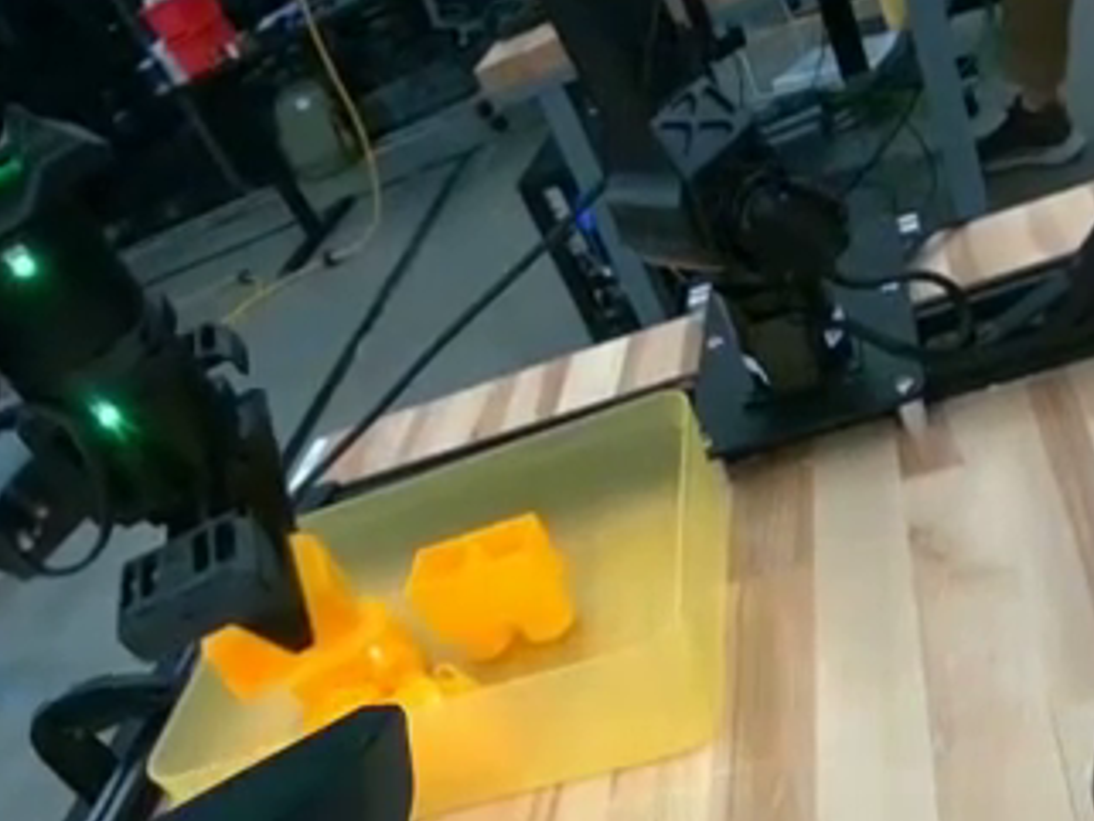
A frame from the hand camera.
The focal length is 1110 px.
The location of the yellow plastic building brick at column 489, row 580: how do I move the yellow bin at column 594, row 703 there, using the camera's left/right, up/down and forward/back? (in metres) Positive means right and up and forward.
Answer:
(-0.055, +0.047, +0.085)
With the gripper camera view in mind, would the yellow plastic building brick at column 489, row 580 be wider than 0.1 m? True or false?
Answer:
false
